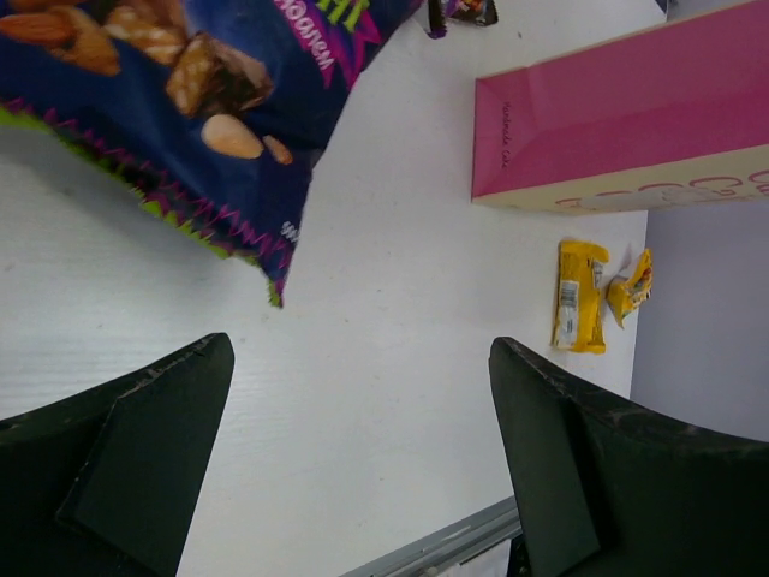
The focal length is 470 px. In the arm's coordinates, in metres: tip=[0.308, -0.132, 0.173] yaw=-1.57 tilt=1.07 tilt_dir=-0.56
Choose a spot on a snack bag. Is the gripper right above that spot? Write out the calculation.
Snack bag: at (207, 101)
Spot straight below the gripper: (172, 312)
Error right in the image ~ -0.012 m, after correcting for the viewing angle (in raw pixels, the point is right of the landing spot)
Error up in the image ~ 0.094 m
Image right, in the arm's axes = (cos(yaw), sin(yaw)) = (cos(-1.57), sin(-1.57)) = (0.001, -1.000)
Image up, in the arm's axes = (-sin(yaw), cos(yaw)) = (1.000, 0.001)
Move = error right * image right + error up * image up = -0.012 * (0.001, -1.000) + 0.094 * (1.000, 0.001) = (0.094, 0.012) m
Goal = tip + move = (0.308, -0.132) + (0.094, 0.012) = (0.402, -0.120) m
Length of the move = sqrt(0.094**2 + 0.012**2) = 0.095 m
Lined up (within 0.02 m)? 0.095 >= 0.02, so no
